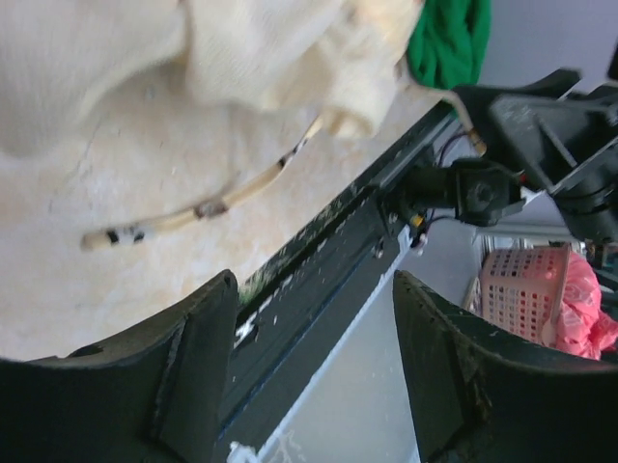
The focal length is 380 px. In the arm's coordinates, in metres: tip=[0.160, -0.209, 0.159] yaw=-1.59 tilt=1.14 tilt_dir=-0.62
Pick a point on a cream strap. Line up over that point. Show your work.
Cream strap: pixel (131, 233)
Where the gripper would land: (138, 258)
Offset right in the image: about -0.005 m
Offset up in the image: about 0.017 m
Image right, in the arm's axes = (cos(yaw), sin(yaw)) = (cos(-1.59), sin(-1.59)) = (-0.019, -1.000)
Image up, in the arm's axes = (-sin(yaw), cos(yaw)) = (1.000, -0.019)
Move = offset right * image right + offset up * image up = -0.005 * (-0.019, -1.000) + 0.017 * (1.000, -0.019) = (0.017, 0.005) m
New position = tip + move = (0.160, -0.209) + (0.017, 0.005) = (0.177, -0.204) m
Distance to move = sqrt(0.017^2 + 0.005^2) = 0.018 m
Already lined up (within 0.02 m)? 0.018 < 0.02, so yes
